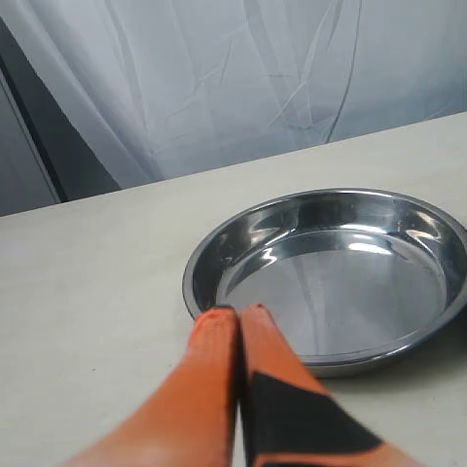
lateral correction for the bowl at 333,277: Right 8 cm.
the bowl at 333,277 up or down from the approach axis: Down.
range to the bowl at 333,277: 42 cm.
